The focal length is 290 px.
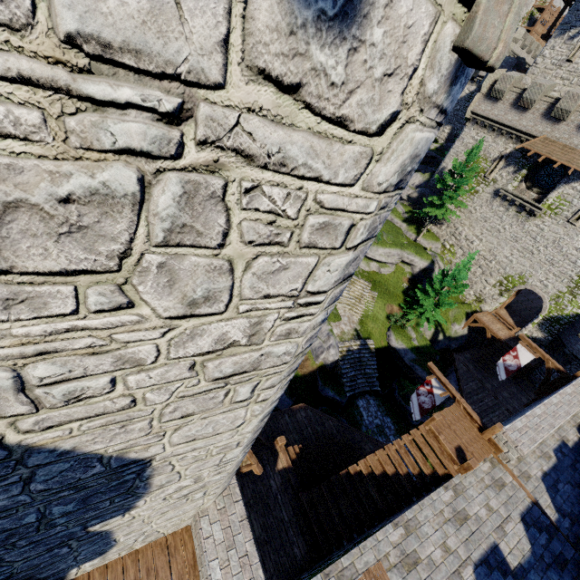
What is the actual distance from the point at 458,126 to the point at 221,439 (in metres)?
54.6

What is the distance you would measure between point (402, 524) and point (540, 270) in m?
27.2

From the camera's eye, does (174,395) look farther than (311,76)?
Yes

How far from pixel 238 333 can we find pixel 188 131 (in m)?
1.52

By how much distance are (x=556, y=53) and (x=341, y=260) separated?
140ft

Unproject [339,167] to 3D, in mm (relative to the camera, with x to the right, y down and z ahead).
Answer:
(281, -698, 1647)

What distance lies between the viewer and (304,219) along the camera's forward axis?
181 cm

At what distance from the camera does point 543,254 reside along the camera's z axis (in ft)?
84.0

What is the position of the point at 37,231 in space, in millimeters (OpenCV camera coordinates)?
(-1065, -247, 1224)

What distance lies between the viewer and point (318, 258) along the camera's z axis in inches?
83.7

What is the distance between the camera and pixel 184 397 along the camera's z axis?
2.68 meters

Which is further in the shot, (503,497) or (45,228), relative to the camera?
(503,497)

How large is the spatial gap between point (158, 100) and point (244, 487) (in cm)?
1188

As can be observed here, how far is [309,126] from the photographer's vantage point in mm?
1409

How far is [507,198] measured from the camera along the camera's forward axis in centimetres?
2728

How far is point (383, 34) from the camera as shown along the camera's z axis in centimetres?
127

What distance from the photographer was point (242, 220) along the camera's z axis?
162 cm

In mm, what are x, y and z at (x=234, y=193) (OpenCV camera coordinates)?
(-285, -494, 1485)

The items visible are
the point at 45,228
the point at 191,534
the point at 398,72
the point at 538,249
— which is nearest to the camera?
the point at 45,228

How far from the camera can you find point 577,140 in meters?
23.0

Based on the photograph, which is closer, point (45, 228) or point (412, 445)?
point (45, 228)

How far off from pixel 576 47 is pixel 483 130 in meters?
9.96

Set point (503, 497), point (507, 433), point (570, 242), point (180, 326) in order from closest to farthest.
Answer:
point (180, 326) < point (503, 497) < point (507, 433) < point (570, 242)
